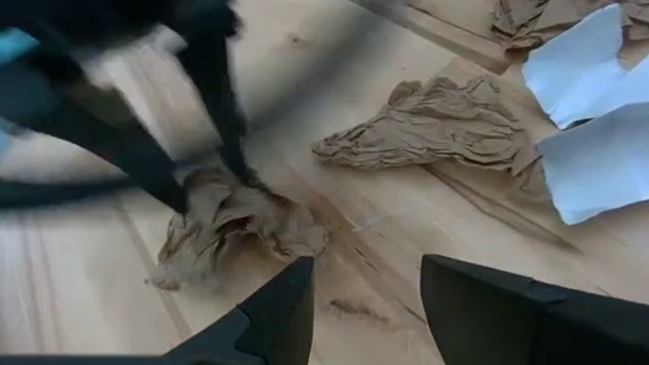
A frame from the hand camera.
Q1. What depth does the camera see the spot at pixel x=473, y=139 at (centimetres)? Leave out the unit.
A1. 20.8

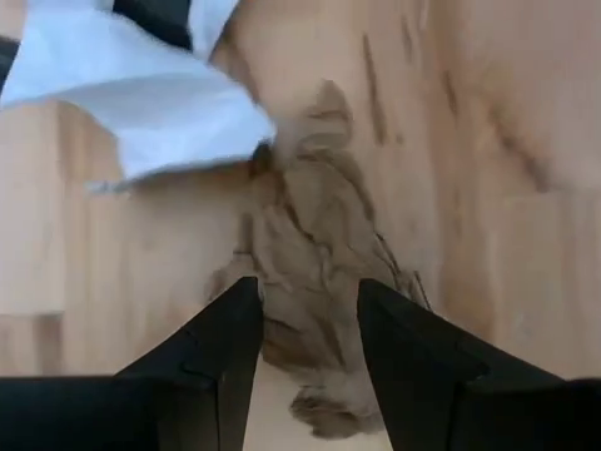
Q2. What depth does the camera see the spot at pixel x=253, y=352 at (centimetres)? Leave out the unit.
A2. 9.2

